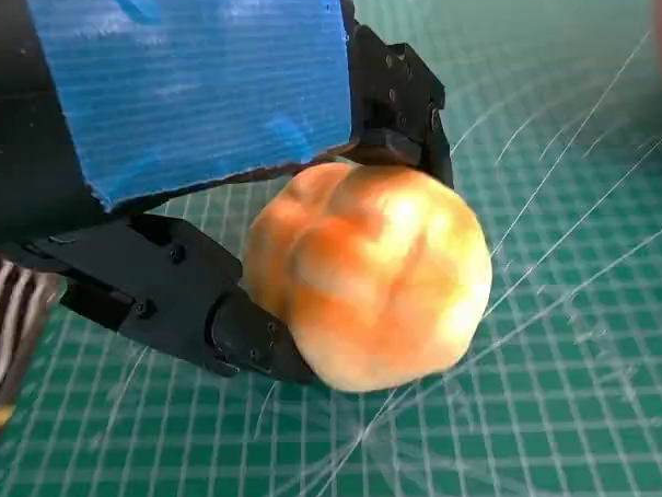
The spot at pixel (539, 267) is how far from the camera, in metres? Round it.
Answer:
0.16
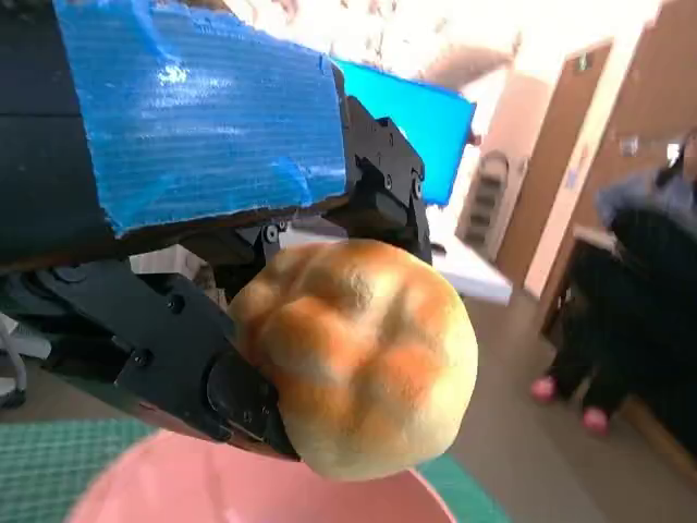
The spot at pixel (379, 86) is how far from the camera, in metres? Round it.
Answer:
1.18
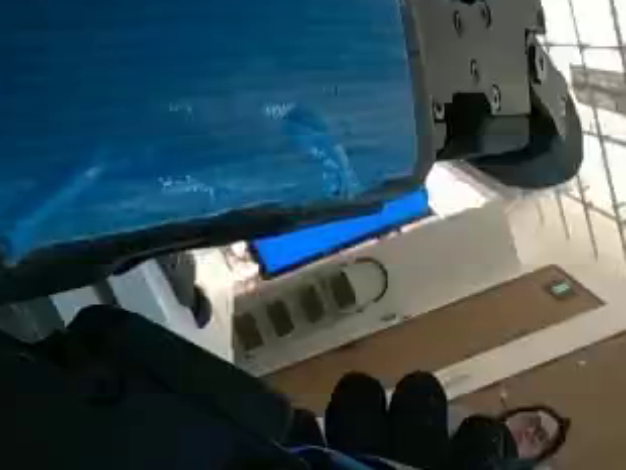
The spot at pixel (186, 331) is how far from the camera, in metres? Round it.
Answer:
1.24
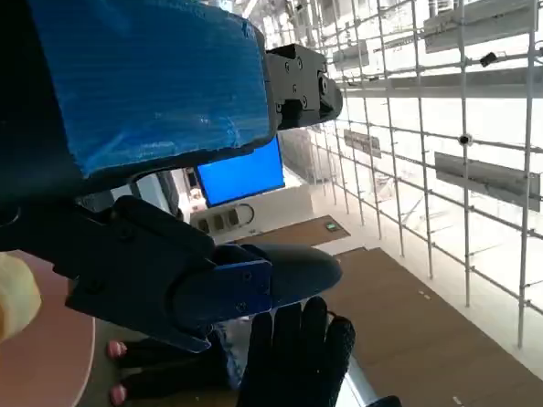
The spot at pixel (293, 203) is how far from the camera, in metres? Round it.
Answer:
5.00
